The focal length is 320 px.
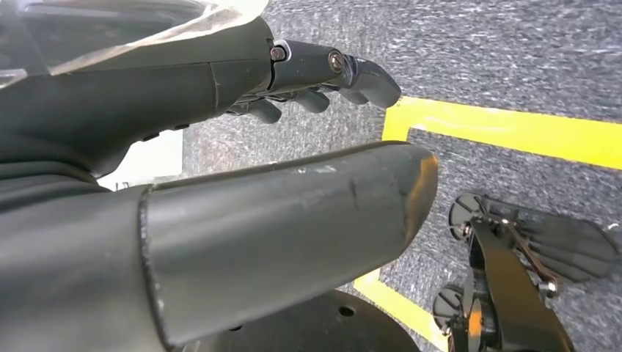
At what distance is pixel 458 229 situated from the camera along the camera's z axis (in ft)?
2.007
